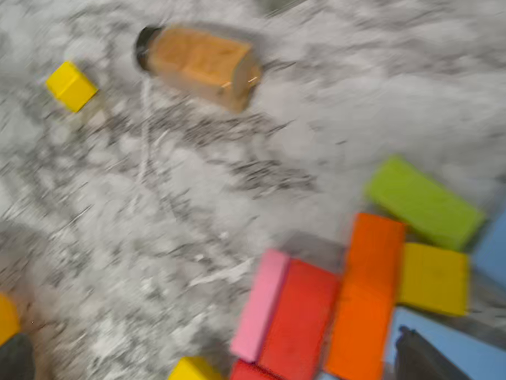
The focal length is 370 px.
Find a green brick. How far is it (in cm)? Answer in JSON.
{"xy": [441, 216], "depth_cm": 22.6}
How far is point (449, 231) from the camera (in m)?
0.22
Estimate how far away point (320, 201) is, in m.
0.27
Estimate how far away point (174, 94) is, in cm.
35.5
